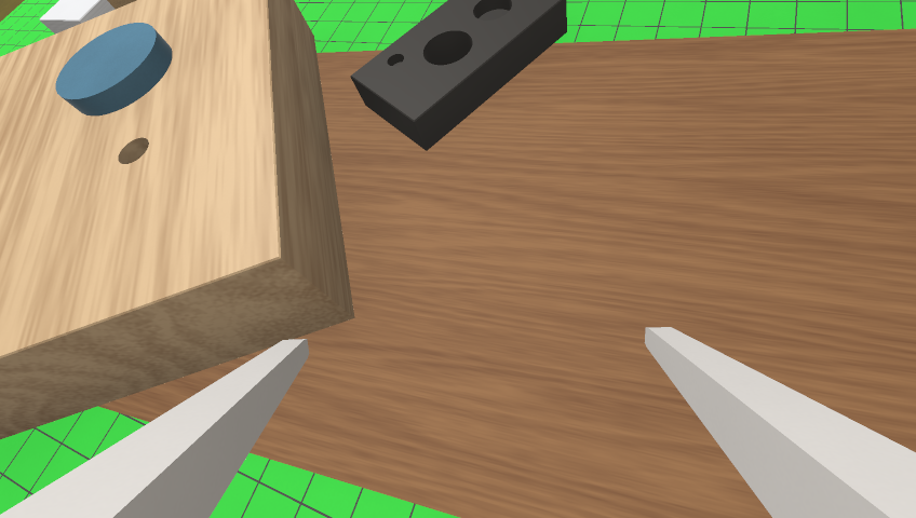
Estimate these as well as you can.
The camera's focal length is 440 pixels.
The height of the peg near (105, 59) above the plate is 9 millimeters.
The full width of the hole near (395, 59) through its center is 9 millimeters.
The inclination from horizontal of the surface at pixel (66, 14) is 1 deg.
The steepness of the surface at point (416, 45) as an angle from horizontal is 0 deg.
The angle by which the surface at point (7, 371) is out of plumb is 0 deg.
